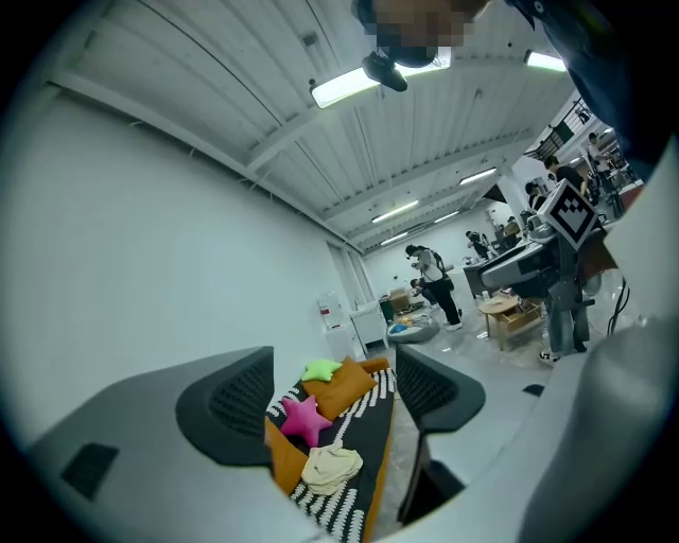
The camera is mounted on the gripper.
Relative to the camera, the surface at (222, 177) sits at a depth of one hundred twenty-four centimetres.
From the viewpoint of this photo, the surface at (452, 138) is one hundred eighty-two centimetres away.
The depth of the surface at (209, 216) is one hundred two centimetres.
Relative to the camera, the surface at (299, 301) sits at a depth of one hundred seventy-three centimetres.
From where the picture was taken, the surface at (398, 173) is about two hundred fifty-two centimetres away.
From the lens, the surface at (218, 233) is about one hundred six centimetres away.
